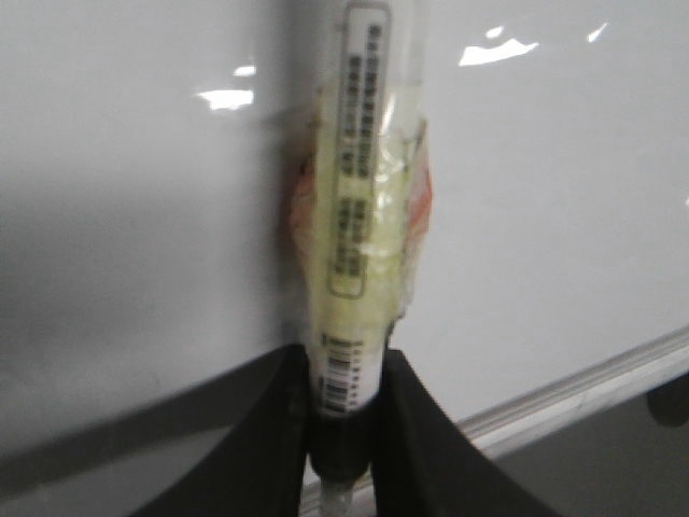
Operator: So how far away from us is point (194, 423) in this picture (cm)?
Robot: Approximately 11.6 centimeters
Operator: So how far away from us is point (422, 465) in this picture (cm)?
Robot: Approximately 7.3 centimeters
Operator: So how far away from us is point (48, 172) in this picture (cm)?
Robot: Approximately 8.4 centimeters
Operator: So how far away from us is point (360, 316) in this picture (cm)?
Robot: Approximately 8.7 centimeters
